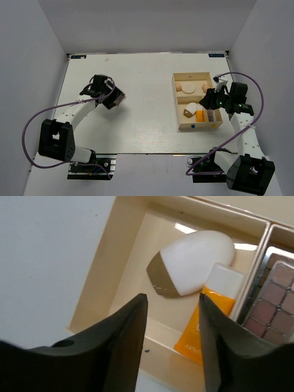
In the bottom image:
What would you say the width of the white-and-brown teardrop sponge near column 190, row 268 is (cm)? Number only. 5.5
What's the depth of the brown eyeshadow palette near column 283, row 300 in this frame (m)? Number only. 0.244
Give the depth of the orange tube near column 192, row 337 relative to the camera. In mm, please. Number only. 264
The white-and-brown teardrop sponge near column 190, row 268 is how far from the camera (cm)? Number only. 26.2
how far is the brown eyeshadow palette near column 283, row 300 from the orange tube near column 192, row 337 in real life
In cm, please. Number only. 10.1
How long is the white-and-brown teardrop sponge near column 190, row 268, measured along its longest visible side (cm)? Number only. 10.1
